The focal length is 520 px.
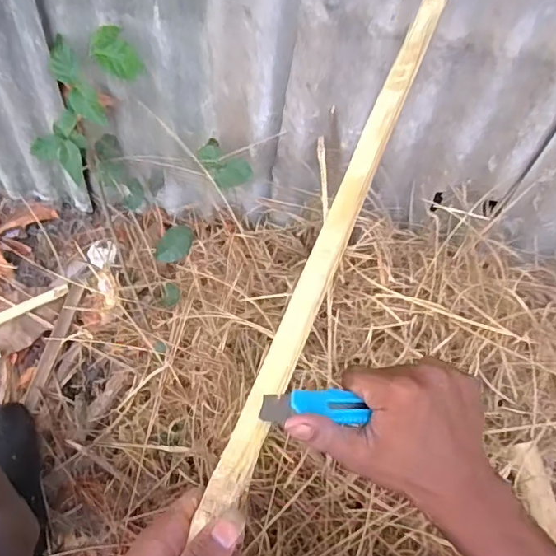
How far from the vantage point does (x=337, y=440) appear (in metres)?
0.31

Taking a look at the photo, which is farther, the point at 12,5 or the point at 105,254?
the point at 105,254

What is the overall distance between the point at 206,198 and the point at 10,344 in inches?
17.63

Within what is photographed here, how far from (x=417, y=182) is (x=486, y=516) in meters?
0.64

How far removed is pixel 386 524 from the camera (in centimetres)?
61.8

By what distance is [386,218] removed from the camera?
85.3 cm

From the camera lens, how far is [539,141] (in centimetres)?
80.3

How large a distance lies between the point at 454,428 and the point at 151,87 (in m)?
0.72

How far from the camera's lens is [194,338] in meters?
0.80

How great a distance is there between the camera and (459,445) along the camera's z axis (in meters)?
0.33

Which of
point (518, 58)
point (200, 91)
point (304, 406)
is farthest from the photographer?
point (200, 91)

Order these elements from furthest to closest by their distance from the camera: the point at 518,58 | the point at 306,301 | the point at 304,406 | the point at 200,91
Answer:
1. the point at 200,91
2. the point at 518,58
3. the point at 306,301
4. the point at 304,406

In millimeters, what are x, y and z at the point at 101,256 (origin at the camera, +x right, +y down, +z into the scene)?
(-332, -35, 949)

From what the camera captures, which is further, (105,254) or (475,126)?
(105,254)

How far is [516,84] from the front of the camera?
0.78 m

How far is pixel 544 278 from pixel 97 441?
0.74 meters

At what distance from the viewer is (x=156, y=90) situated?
33.53 inches

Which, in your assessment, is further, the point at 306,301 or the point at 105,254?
the point at 105,254

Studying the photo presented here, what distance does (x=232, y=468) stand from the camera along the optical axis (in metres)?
0.29

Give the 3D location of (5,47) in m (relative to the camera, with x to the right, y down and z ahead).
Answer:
(-0.417, -0.341, 0.800)

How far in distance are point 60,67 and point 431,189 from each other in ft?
1.94

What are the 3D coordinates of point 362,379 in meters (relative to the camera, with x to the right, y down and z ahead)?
(0.052, 0.068, 0.339)

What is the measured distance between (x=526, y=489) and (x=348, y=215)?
0.51 m
